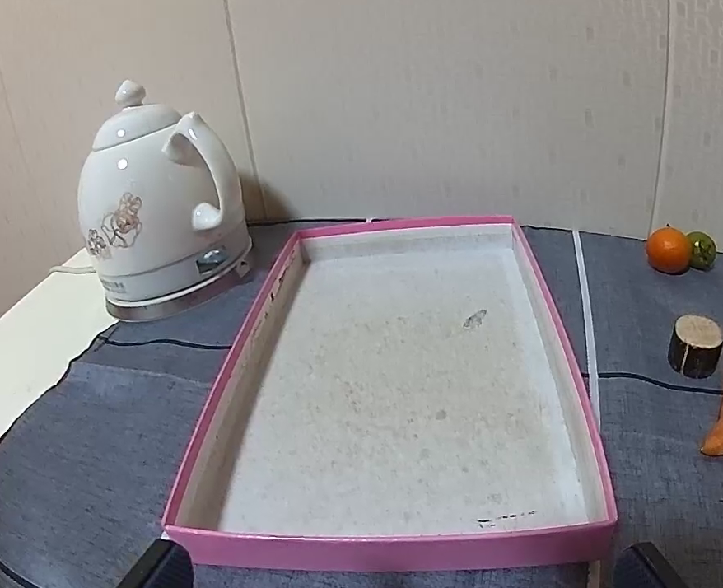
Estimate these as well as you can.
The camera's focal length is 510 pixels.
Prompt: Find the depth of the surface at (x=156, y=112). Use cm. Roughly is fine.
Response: around 38 cm

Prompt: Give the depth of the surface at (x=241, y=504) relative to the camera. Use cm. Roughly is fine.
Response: around 23 cm

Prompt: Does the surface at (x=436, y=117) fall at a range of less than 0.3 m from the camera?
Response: no

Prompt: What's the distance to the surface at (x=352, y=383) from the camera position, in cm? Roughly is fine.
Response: around 29 cm

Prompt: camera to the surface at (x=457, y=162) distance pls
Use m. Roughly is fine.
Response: around 0.45 m

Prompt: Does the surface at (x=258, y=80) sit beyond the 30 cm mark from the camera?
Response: yes

